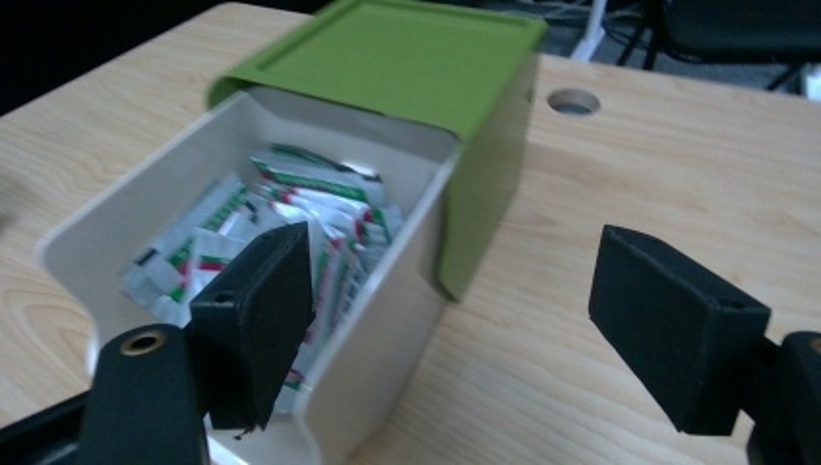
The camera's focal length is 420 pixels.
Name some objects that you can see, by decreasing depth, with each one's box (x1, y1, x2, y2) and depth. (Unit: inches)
- small white packet: [250, 151, 387, 205]; 9.3 in
- small white packet: [289, 188, 372, 221]; 8.8 in
- green plastic lid: [207, 0, 546, 298]; 8.3 in
- small white packet: [182, 229, 250, 306]; 8.0 in
- white plastic bin: [41, 87, 459, 463]; 6.1 in

